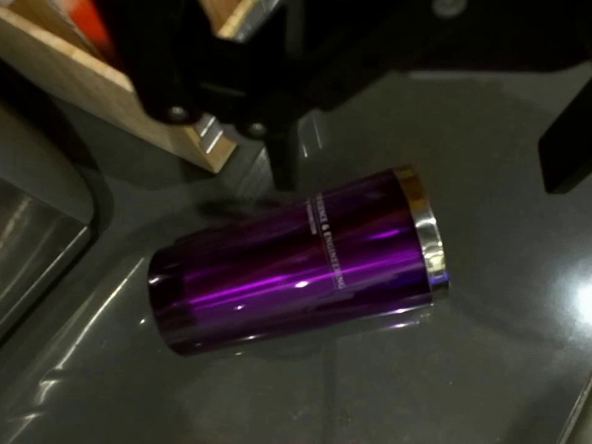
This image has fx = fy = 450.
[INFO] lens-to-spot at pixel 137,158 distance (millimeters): 269
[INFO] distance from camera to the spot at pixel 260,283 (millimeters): 184
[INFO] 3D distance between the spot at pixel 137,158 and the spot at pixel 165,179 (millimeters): 22
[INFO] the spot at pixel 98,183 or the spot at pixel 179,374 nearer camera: spot at pixel 179,374
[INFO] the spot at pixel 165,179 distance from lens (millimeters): 263
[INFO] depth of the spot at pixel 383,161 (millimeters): 254
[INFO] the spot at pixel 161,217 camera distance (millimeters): 256
